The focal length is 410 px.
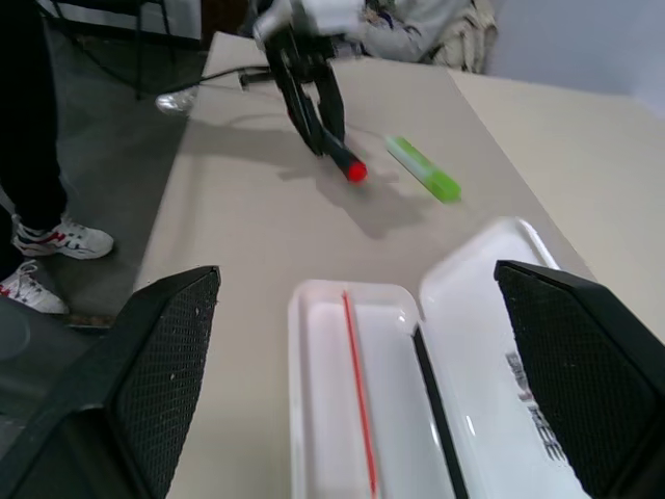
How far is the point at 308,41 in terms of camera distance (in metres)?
0.304

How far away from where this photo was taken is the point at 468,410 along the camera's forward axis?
0.224 m

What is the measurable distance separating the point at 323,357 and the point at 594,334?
20.7 cm

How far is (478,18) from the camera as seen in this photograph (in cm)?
115.6

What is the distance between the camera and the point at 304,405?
0.781ft

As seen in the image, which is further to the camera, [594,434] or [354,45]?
[354,45]

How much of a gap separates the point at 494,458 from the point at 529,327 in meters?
0.152

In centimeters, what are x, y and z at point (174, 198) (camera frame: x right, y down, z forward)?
(-12.9, -4.3, 34.4)

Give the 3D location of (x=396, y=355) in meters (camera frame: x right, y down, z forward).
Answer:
(0.046, 0.070, 0.272)

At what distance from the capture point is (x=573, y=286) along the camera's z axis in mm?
77

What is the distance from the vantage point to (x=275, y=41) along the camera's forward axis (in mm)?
314

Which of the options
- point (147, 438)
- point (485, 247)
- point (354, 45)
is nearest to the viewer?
point (147, 438)

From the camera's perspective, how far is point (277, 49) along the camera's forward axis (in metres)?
0.316

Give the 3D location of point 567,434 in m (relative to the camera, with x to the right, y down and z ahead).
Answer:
(0.044, 0.034, 0.074)

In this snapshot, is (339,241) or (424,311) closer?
(424,311)

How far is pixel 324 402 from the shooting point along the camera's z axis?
241mm

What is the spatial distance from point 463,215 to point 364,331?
181mm

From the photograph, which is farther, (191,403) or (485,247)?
(485,247)

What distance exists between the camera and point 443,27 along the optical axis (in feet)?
3.832

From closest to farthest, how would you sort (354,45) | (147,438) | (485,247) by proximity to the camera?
(147,438) → (485,247) → (354,45)

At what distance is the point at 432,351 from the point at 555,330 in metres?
0.189

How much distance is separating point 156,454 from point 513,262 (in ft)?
0.280

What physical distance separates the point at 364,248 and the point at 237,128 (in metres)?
0.201
